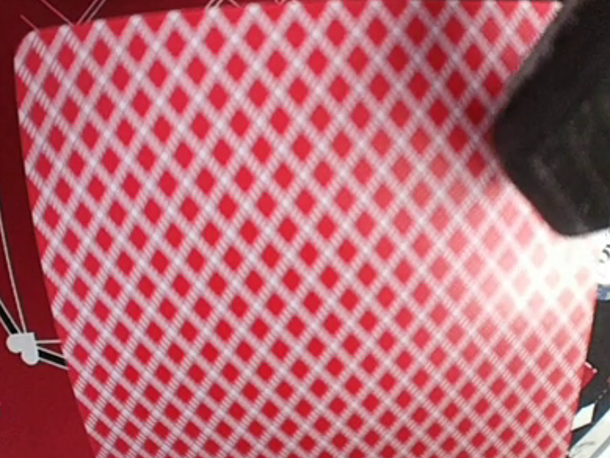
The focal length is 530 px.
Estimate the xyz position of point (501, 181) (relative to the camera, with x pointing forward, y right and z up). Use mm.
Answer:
(51, 20, 5)

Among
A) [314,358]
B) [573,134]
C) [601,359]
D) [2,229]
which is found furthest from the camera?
[601,359]

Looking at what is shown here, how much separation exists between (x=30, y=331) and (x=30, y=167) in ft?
0.610

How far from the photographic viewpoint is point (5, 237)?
197 mm

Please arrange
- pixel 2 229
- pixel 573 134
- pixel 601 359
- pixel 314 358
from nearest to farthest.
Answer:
pixel 573 134
pixel 314 358
pixel 2 229
pixel 601 359

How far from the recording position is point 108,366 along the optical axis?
0.057m

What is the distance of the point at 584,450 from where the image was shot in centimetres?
23.9

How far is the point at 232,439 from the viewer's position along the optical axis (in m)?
0.060

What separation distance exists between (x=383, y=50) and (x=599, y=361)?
0.779ft

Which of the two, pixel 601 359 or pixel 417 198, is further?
pixel 601 359

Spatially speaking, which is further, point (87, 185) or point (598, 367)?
point (598, 367)

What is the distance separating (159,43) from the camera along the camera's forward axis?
4.7 cm

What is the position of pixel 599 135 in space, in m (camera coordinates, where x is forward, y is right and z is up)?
(0.032, 0.020, 0.006)

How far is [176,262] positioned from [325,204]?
16 millimetres

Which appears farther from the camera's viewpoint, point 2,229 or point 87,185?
point 2,229

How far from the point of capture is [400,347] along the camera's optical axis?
56mm

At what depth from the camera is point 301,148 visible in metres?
0.050

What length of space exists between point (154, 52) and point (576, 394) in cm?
6.3

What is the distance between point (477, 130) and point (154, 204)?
0.033 metres

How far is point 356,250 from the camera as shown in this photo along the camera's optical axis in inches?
2.08

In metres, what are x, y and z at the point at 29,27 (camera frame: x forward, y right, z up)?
(0.180, -0.111, 0.077)

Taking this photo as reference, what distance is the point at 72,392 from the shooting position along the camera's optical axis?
212 millimetres
